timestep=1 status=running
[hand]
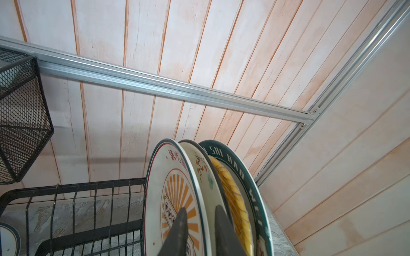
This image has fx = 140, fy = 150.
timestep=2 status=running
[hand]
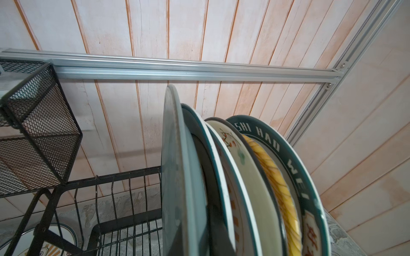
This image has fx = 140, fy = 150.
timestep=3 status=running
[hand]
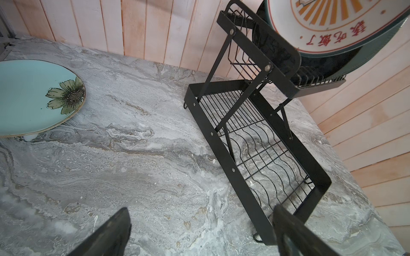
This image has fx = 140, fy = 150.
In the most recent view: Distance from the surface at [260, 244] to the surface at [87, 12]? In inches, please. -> That's roughly 28 inches.
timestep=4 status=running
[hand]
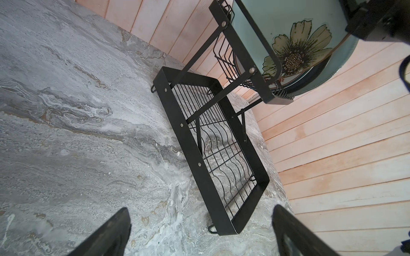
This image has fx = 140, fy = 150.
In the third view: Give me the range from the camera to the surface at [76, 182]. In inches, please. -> Depth: 10 inches.
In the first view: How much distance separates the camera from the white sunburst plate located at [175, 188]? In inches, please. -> Roughly 7 inches from the viewpoint.
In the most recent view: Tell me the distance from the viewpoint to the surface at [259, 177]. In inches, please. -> About 21 inches.
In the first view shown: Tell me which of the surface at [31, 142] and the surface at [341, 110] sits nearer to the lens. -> That's the surface at [31, 142].
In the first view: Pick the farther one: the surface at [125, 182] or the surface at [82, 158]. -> That's the surface at [82, 158].
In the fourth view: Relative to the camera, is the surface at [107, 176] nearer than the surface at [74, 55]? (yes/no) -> Yes.
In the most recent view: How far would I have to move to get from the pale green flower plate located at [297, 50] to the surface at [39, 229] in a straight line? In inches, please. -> My estimate is 18 inches.
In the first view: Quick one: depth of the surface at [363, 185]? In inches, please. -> 17 inches.
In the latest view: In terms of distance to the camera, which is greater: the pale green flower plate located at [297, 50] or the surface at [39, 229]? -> It's the pale green flower plate located at [297, 50].
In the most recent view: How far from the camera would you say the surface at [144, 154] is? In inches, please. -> Approximately 12 inches.
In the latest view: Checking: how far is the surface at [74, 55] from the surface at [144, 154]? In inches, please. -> Approximately 10 inches.
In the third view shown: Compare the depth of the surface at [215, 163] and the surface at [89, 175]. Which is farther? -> The surface at [215, 163], I'd say.
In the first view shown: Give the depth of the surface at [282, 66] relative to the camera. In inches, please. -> 16 inches, roughly.
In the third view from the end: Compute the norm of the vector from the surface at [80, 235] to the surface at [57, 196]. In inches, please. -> ~10 inches
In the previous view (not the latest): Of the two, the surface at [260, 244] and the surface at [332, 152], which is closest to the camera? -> The closer one is the surface at [260, 244].
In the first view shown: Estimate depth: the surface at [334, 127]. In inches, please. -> The camera is 20 inches from the surface at [334, 127].
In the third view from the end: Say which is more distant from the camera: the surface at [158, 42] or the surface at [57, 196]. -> That would be the surface at [158, 42].
